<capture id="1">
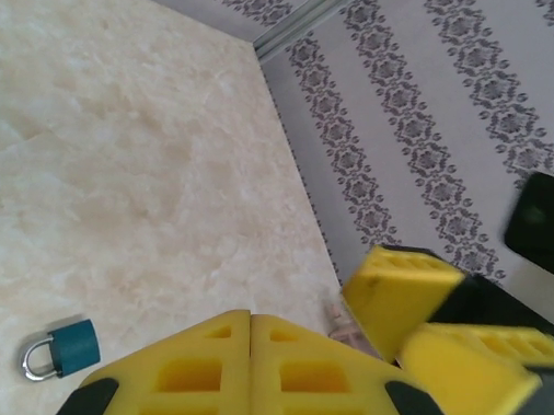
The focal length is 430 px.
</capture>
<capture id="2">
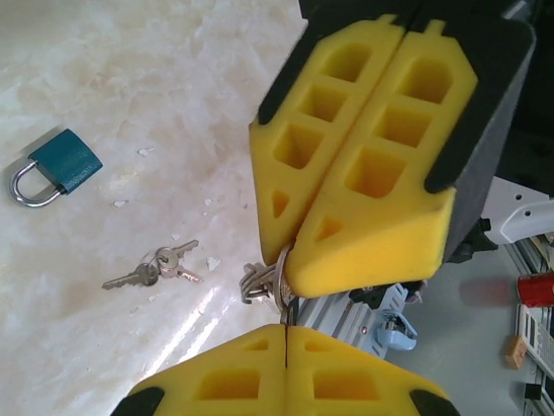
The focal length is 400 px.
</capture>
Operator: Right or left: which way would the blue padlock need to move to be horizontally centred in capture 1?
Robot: right
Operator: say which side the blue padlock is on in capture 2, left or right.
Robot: left
